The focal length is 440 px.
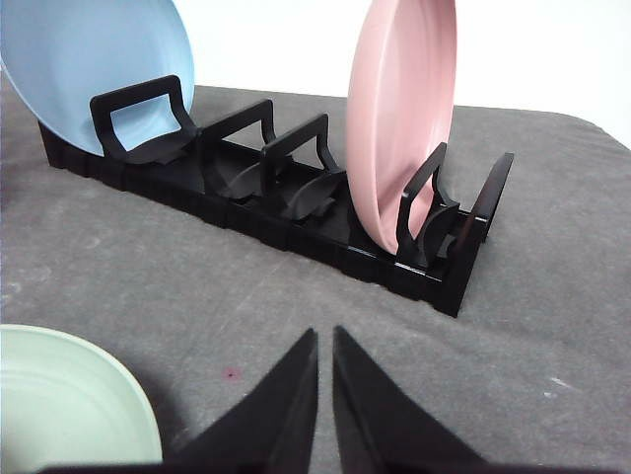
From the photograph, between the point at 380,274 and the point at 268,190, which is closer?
the point at 380,274

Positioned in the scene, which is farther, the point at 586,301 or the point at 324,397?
the point at 586,301

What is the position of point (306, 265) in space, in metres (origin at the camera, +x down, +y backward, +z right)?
(0.023, -0.340, -0.014)

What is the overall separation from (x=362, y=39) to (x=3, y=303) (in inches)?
10.61

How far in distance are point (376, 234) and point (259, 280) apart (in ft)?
0.310

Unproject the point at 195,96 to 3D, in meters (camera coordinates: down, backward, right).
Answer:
(-0.201, -0.646, -0.185)

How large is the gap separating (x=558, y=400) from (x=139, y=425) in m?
0.224

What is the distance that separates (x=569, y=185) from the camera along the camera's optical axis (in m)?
0.498

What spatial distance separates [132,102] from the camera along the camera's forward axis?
0.412 m

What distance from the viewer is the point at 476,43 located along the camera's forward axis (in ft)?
2.170

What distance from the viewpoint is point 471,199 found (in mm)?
450

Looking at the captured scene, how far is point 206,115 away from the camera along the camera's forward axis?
1.924 feet

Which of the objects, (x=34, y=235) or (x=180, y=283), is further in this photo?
(x=34, y=235)

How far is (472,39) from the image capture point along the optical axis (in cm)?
65.9

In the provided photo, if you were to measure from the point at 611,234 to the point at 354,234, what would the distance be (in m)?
0.258

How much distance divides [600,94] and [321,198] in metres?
0.550

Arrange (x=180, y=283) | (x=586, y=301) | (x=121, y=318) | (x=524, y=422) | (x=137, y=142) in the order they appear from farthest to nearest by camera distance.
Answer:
(x=137, y=142)
(x=586, y=301)
(x=180, y=283)
(x=121, y=318)
(x=524, y=422)

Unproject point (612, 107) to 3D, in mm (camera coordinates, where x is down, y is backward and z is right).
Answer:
(-200, -696, 450)

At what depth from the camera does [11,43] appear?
1.133 ft

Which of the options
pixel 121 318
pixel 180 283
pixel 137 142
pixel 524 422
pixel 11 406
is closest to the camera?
pixel 11 406

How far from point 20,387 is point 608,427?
30.9cm

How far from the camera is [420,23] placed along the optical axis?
13.30 inches

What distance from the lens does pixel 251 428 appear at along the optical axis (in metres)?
0.075
